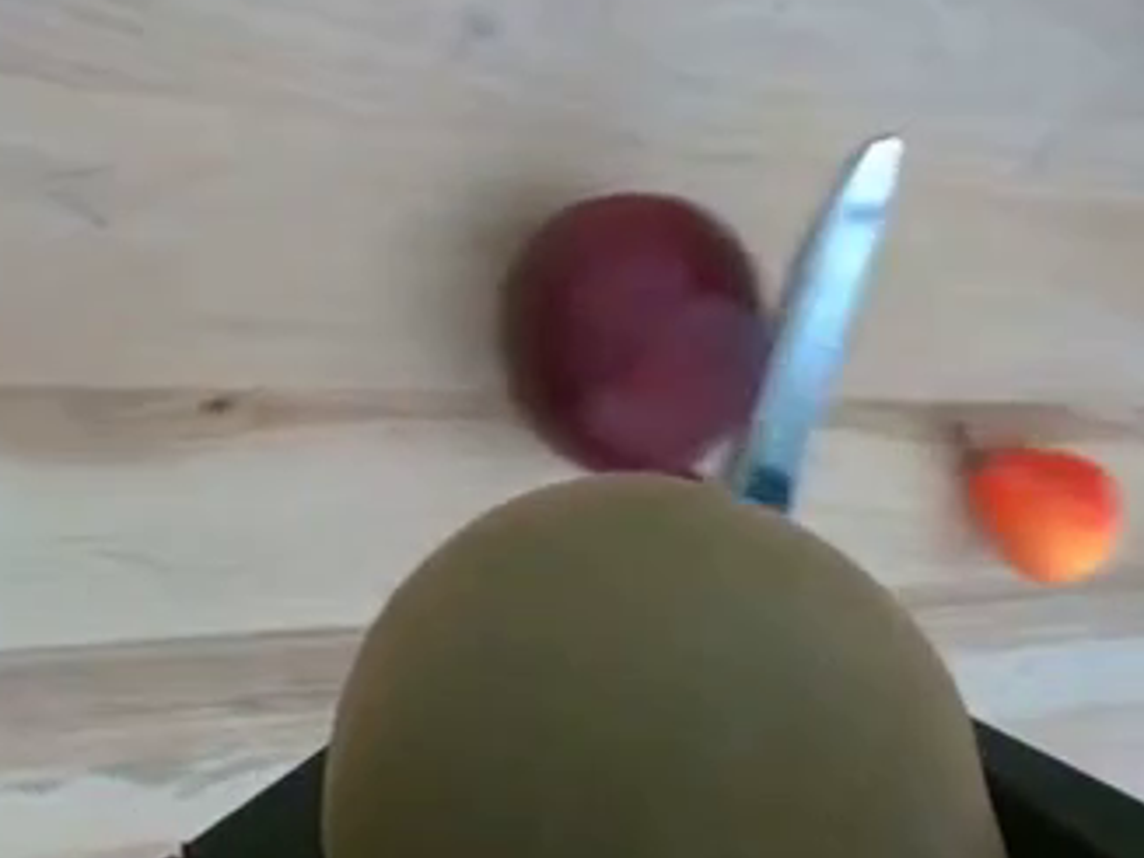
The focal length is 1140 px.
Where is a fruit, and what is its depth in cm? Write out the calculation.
Pixel: (627, 306)
Opposite edges: (505, 332), (764, 332)
Span in the image = 764 - 505 = 259 px
Actual span ~ 4.2 cm
Depth = focal length * actual span / span in the image = 1140 * 4.2 / 259 = 18.5 cm
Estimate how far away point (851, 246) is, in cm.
22.8
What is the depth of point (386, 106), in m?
0.18
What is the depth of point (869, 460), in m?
0.26
